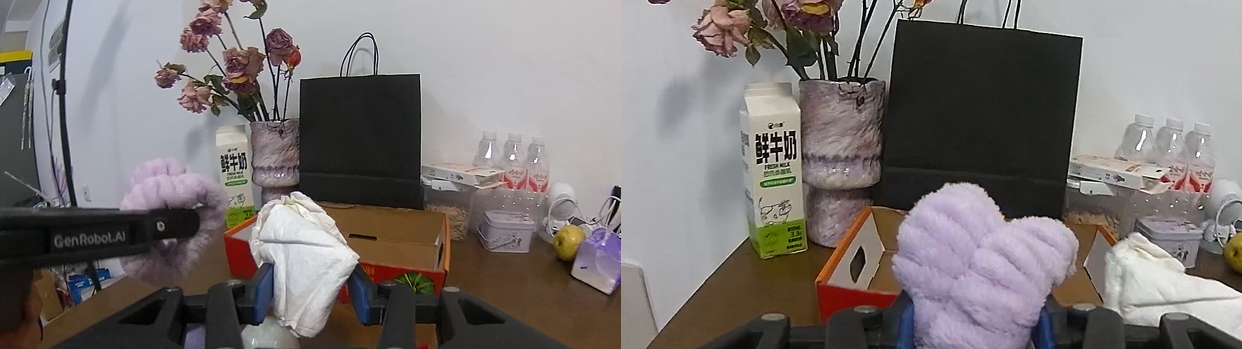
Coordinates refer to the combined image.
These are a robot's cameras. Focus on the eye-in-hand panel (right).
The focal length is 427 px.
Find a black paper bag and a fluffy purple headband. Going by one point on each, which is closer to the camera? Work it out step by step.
Black paper bag: at (981, 114), depth ~ 56.5 cm
Fluffy purple headband: at (979, 278), depth ~ 12.3 cm
Depths: 12.3 < 56.5
Closer to the camera: fluffy purple headband
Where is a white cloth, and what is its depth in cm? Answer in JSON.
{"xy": [1167, 290], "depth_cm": 17.3}
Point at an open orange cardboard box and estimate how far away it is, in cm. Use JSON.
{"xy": [851, 270], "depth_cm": 44.9}
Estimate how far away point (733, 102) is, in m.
0.640
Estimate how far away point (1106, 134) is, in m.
0.699
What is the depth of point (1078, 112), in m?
0.687
